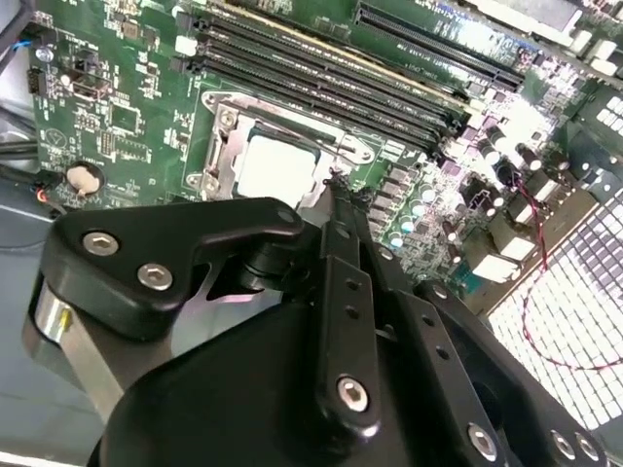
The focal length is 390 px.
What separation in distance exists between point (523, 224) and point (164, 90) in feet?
0.737

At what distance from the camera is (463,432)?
6.3 cm

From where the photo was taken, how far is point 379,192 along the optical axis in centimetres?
23.9

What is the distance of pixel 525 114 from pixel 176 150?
0.200 m

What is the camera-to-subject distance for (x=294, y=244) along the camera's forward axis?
0.111 meters

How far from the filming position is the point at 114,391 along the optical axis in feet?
0.209

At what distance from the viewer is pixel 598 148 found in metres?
0.207

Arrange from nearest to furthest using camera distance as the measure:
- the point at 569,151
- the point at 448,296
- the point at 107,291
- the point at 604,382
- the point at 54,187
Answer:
the point at 107,291
the point at 448,296
the point at 604,382
the point at 569,151
the point at 54,187

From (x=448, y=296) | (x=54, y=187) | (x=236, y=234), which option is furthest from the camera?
(x=54, y=187)

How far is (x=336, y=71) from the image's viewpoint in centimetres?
19.6

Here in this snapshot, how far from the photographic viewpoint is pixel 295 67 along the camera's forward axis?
19.7 cm

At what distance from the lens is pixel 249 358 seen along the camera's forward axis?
0.069 m

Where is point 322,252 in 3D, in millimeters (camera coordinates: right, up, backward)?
(4, -6, -106)

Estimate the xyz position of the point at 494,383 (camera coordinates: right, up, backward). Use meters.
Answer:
(0.045, -0.037, -0.093)

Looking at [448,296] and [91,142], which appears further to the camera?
[91,142]

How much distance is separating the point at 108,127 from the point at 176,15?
88 mm

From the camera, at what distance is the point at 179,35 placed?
7.05 inches

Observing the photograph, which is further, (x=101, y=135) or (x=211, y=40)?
(x=101, y=135)

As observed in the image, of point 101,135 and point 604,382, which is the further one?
point 101,135

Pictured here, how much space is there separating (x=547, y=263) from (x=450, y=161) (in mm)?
86

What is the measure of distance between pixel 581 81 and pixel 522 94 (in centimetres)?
2.9

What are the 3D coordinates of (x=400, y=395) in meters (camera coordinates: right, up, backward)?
(0.018, -0.032, -0.076)

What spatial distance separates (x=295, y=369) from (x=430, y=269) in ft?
0.756
